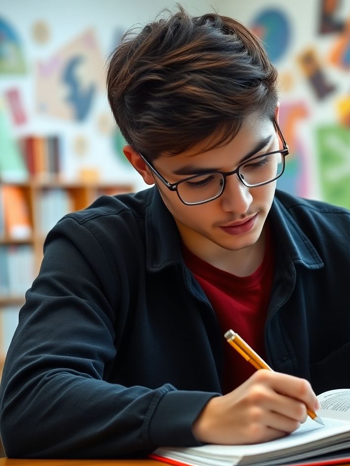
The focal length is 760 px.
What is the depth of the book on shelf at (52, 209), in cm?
515.6
